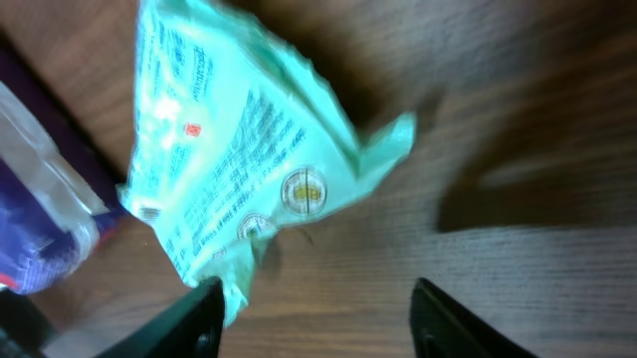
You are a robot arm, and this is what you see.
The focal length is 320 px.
Does the end effector have to travel left to line up with the purple bag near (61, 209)? Reply YES or NO.
YES

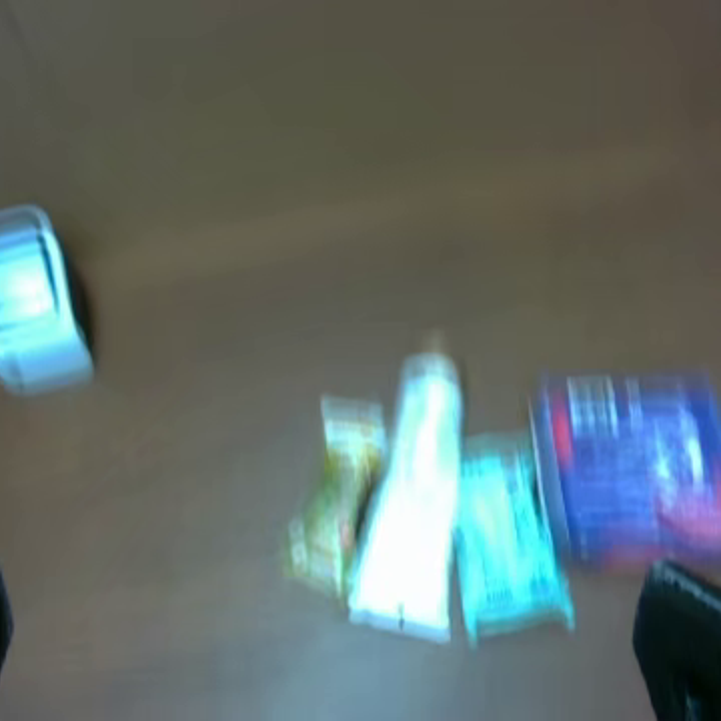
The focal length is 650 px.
Does the end effector have to travel left to line up with the purple pack? Reply YES or NO.
NO

